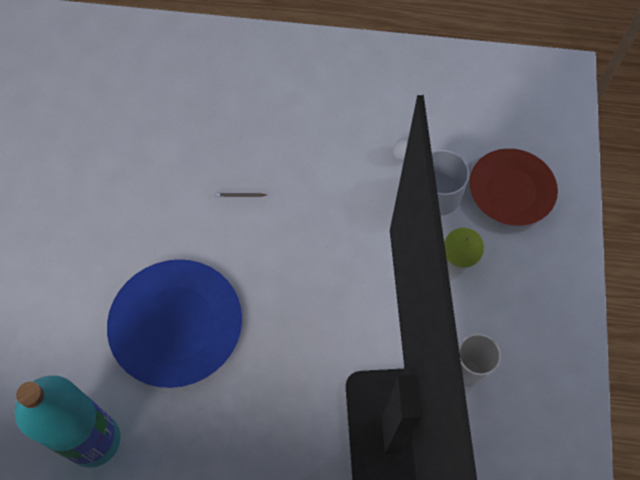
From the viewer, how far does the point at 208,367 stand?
128.4 centimetres

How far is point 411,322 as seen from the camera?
3.431ft

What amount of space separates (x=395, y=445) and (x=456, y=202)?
460mm

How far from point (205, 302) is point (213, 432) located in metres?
0.22

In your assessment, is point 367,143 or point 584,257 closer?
point 584,257

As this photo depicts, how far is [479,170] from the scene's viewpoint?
4.735 ft

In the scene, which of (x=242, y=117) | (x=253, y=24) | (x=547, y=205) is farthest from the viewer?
(x=253, y=24)

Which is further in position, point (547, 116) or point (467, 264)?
point (547, 116)

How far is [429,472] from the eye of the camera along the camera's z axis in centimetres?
95.6

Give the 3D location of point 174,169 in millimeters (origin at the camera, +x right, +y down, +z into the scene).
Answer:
(-274, -133, 1457)

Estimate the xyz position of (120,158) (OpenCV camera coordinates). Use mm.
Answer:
(-378, -155, 1466)

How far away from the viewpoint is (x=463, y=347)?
4.054ft

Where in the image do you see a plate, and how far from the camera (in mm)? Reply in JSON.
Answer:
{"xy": [174, 323], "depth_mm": 1325}

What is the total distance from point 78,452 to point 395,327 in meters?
0.55

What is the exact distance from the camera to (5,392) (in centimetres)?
127.7

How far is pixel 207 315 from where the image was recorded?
1.33 m

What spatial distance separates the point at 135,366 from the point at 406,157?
0.59 meters

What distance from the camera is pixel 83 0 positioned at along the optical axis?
2.48 meters
